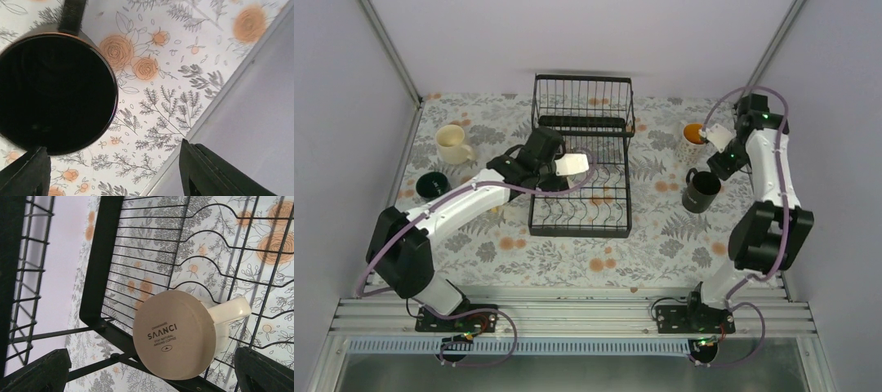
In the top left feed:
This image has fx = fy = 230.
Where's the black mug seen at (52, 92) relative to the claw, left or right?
left
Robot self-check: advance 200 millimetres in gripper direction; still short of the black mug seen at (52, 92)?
Nope
